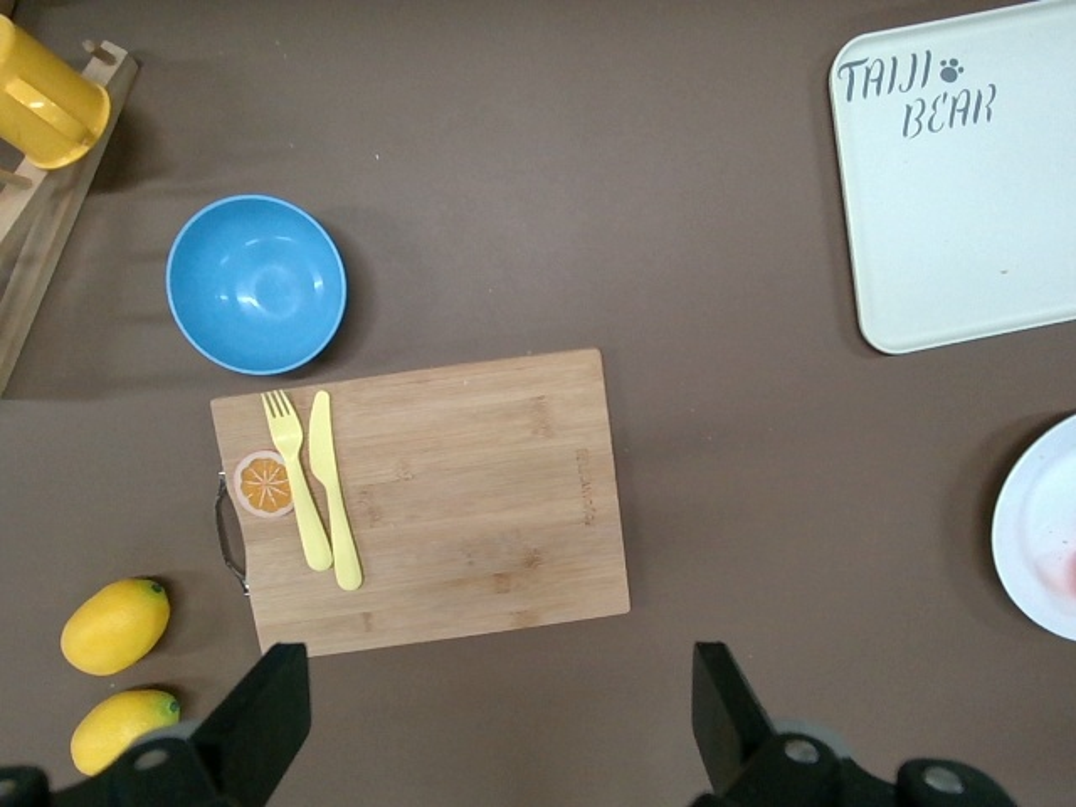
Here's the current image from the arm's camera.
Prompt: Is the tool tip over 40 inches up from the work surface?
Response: No

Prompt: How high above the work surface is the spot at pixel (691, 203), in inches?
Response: 0.0 inches

